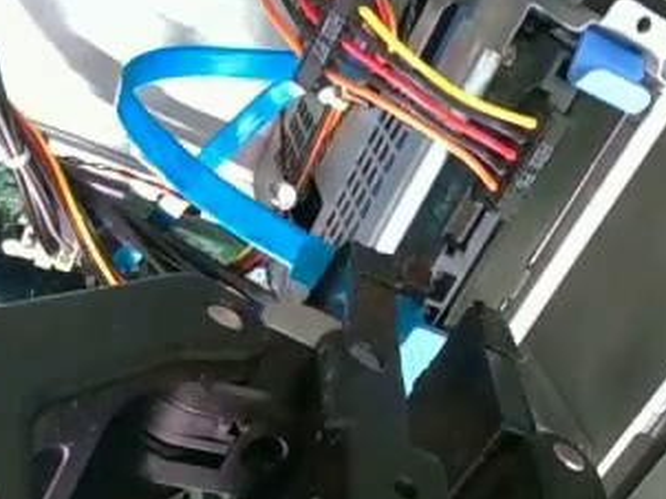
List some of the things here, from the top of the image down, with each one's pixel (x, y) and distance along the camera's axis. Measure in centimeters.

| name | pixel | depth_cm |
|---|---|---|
| blue plastic clip | [605, 67] | 17.4 |
| black cable bundle | [106, 199] | 27.0 |
| green circuit board | [212, 239] | 29.2 |

